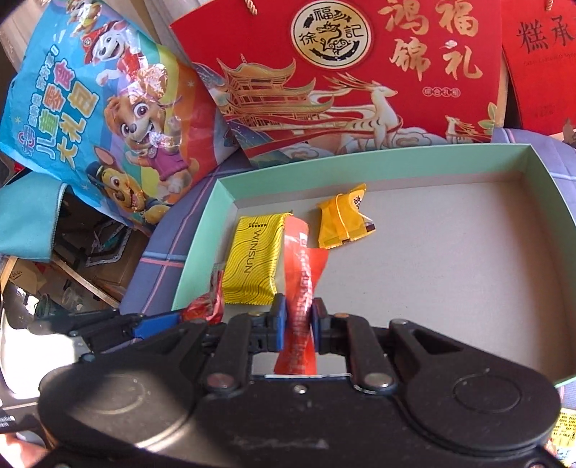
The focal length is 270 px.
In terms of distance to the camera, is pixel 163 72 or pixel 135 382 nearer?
pixel 135 382

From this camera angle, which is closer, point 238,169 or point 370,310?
point 370,310

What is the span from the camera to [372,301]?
23.0 cm

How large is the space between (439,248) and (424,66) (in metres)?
0.175

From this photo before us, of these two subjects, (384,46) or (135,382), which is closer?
(135,382)

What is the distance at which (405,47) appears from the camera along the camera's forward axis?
0.583 feet

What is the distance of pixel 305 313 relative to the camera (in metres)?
0.129

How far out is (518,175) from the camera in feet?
0.760

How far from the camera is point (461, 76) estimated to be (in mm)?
181

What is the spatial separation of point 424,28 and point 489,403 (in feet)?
0.827

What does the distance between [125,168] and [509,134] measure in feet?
2.004

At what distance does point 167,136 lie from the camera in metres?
0.353

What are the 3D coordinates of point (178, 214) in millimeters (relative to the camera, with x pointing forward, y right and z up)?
(408, -197, 39)

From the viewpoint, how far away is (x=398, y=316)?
214 millimetres

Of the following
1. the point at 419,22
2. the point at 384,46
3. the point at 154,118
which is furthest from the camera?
the point at 154,118

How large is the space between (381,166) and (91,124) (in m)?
0.450

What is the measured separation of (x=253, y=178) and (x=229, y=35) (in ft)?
0.553

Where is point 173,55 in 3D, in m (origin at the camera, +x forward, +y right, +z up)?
(0.300, -0.186, 0.273)

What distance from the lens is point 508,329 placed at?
169 mm

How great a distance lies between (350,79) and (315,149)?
4.33 inches

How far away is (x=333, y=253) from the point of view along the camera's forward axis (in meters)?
0.270

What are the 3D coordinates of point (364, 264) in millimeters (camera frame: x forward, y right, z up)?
(253, 64, -26)

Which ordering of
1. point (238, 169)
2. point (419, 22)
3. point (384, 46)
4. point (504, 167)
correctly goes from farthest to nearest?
point (238, 169), point (504, 167), point (384, 46), point (419, 22)
